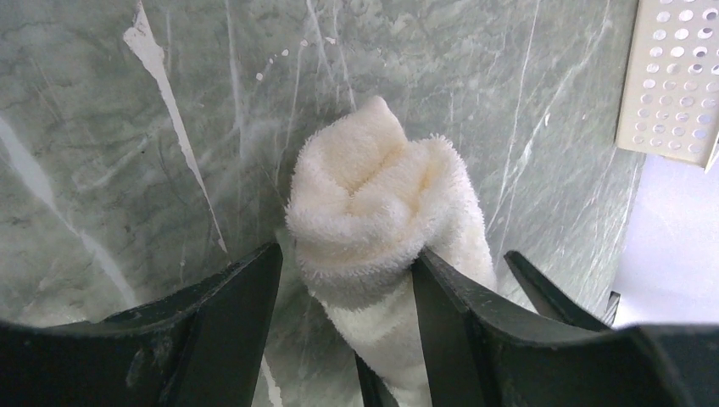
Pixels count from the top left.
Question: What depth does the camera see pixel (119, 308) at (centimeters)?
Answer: About 12.0 centimeters

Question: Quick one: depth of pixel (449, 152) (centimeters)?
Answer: About 13.7 centimeters

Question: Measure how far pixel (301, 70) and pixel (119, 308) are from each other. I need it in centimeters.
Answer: About 10.4 centimeters

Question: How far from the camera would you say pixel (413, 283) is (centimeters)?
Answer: About 13.4 centimeters

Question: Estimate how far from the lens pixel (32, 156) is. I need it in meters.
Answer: About 0.095 meters

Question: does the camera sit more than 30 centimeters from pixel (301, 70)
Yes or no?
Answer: No

